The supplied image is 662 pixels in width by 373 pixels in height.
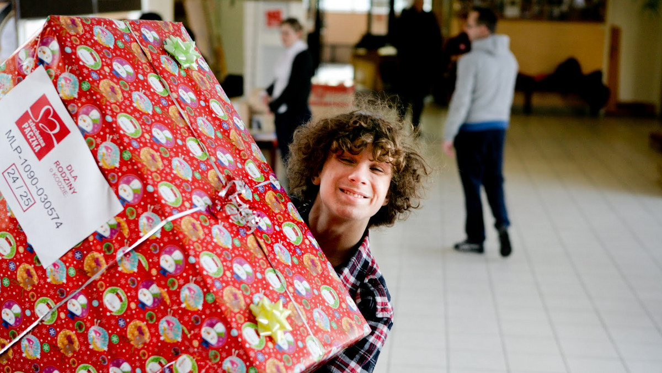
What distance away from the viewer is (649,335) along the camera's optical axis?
3791 millimetres

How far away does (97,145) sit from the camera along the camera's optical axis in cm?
96

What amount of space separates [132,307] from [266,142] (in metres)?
4.59

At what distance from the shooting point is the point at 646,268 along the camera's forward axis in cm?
477

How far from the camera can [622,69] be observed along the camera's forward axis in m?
11.5

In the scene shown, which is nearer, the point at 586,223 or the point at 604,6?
the point at 586,223

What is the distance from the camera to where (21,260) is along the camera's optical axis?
103 centimetres

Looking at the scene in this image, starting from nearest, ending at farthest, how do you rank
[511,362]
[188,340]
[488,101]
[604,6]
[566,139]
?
[188,340] < [511,362] < [488,101] < [566,139] < [604,6]

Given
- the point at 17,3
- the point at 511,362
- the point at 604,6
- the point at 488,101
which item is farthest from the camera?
the point at 604,6

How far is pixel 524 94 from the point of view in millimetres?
11688

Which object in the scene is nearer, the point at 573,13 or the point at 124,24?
the point at 124,24

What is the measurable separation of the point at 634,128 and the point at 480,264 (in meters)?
6.37

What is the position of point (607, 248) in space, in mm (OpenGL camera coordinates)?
(2092, -465, -5184)

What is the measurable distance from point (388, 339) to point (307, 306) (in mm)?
2739

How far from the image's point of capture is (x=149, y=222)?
938mm

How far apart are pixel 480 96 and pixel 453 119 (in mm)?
249

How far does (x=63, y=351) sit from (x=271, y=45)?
7.23 metres

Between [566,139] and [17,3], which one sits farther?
[566,139]

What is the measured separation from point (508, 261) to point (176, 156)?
4247 millimetres

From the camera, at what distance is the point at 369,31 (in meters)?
12.8

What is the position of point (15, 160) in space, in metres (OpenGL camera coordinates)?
(-0.47, 0.04, -1.03)

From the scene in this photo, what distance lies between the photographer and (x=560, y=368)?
3430 millimetres

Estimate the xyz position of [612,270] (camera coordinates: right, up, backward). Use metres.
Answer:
(1.95, -0.58, -4.75)
